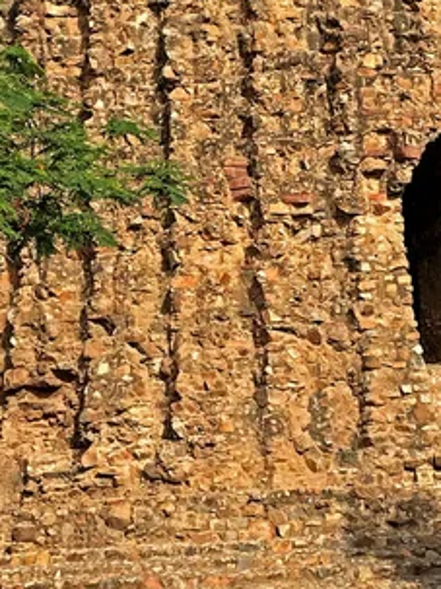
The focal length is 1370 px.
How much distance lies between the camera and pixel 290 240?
17408 mm

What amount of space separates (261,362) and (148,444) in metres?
1.72

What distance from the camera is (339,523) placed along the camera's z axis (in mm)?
15296

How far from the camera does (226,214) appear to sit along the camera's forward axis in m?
17.5

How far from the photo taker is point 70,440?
55.5 ft

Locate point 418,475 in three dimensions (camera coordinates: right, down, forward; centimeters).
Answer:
(235, 215, 1622)

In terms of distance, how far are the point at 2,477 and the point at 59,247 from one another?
2959mm

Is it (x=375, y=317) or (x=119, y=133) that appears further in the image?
(x=375, y=317)

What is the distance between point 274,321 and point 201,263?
123cm

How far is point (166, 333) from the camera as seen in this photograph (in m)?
17.2

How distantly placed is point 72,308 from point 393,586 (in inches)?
229

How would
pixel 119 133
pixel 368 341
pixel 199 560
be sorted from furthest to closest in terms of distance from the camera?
1. pixel 368 341
2. pixel 199 560
3. pixel 119 133

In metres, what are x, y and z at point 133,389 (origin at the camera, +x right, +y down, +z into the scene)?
(-1.07, 1.17, 16.89)

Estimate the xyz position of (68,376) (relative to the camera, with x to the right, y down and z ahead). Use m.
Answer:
(-1.90, 1.02, 17.21)

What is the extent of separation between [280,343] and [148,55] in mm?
4371

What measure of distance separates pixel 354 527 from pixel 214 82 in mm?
6250

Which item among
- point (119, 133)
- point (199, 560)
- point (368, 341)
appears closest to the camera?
point (119, 133)

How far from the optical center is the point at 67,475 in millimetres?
16497

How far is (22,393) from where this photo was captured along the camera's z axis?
1718 centimetres

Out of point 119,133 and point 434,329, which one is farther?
point 434,329

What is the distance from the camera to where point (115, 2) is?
1849 cm

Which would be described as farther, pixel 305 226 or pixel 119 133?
pixel 305 226

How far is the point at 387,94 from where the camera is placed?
59.2 ft
